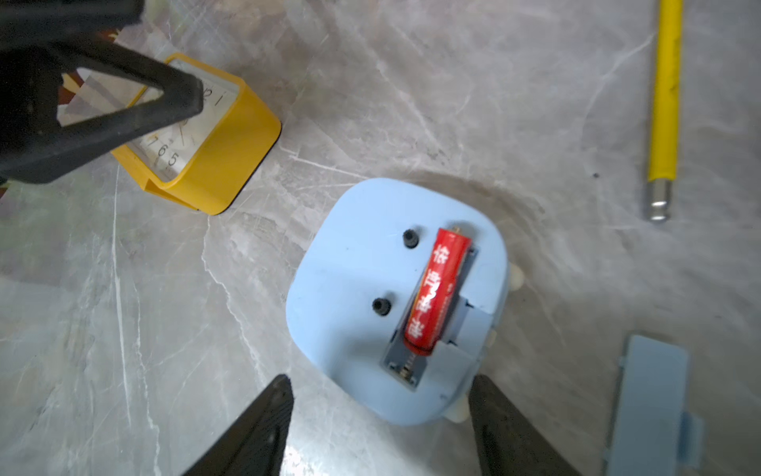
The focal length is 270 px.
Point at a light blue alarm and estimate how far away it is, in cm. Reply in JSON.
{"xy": [362, 289], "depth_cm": 11.8}
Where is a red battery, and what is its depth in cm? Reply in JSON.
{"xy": [436, 293], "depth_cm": 10.2}
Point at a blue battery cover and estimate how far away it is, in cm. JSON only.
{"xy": [650, 407], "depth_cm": 10.4}
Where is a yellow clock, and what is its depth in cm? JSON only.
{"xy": [215, 165], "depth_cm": 20.0}
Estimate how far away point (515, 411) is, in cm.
7.6
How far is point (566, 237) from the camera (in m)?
0.134
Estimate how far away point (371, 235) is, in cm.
12.6
